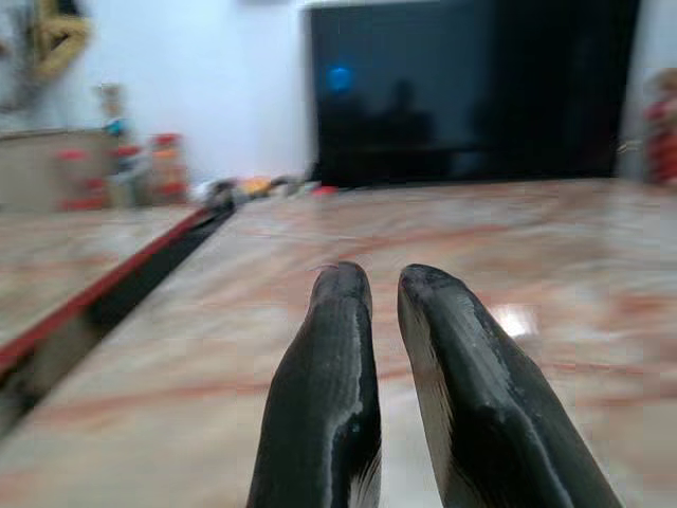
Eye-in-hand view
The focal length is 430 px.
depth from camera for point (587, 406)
It's roughly 27.3 cm from the lens.
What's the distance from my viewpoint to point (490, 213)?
Roughly 80.5 cm.
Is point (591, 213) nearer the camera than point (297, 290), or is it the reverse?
Point (297, 290), I think.
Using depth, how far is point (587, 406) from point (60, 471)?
About 33.0 cm, straight-line.
